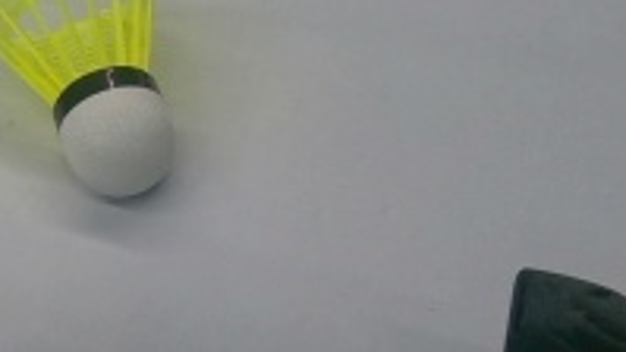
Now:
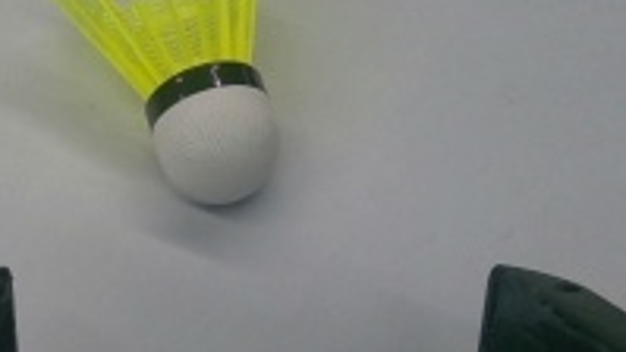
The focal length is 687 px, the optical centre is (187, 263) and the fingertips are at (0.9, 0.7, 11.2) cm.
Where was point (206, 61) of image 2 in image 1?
[102, 66]
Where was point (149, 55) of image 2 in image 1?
[53, 65]
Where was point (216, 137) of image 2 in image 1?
[115, 132]
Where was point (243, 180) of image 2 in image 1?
[145, 172]
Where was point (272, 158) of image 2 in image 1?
[170, 154]
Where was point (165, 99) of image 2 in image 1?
[68, 102]
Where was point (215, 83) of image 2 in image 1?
[110, 83]
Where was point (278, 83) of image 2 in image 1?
[176, 92]
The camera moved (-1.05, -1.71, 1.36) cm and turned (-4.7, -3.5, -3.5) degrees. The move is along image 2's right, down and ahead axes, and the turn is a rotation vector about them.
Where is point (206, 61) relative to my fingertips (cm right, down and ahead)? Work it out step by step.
Same point in image 1: (102, 66)
Lens distortion: small
With the camera's turn undone = (102, 66) rotated by (4.7, 3.5, 3.5) degrees = (157, 1)
Disparity in y = 1 − 61 = -60 px
Pixels from centre = 1 − 263 = -262 px
Depth = (focal length × move down − pixels from centre × move ahead) ÷ disparity = (687 × (-1.71) − (-262) × 1.36) ÷ (-60) = (-1174.77 − (-356.32)) ÷ (-60) = -818.45 ÷ (-60) = 13.6 cm
Right of the camera = (x − centre x) × depth ÷ focal length = (206 − 187) × 13.6 ÷ 687 = 0.4 cm
Down from the camera = (y − centre y) × depth ÷ focal length = (61 − 263) × 13.6 ÷ 687 = -4.0 cm
Offset = (right, down, depth) − fingertips = (0.4, -4.0, 13.6) − (0.9, 0.7, 11.2) = (-0.5, -4.7, 2.4) cm
Would closing now pinch that exact spot? no
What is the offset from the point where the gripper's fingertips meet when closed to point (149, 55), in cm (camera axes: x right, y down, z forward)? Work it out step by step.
Same point in image 1: (53, 65)
Lens distortion: small
With the camera's turn undone = (53, 65) rotated by (4.7, 3.5, 3.5) degrees = (107, -2)
Disparity in y = -2 − 55 = -57 px
Pixels from centre = -2 − 263 = -265 px
Depth = (focal length × move down − pixels from centre × move ahead) ÷ disparity = (687 × (-1.71) − (-265) × 1.36) ÷ (-57) = (-1174.77 − (-360.4)) ÷ (-57) = -814.37 ÷ (-57) = 14.3 cm
Right of the camera = (x − centre x) × depth ÷ focal length = (149 − 187) × 14.3 ÷ 687 = -0.8 cm
Down from the camera = (y − centre y) × depth ÷ focal length = (55 − 263) × 14.3 ÷ 687 = -4.3 cm
Offset = (right, down, depth) − fingertips = (-0.8, -4.3, 14.3) − (0.9, 0.7, 11.2) = (-1.7, -5.0, 3.1) cm
Would closing now pinch that exact spot? no
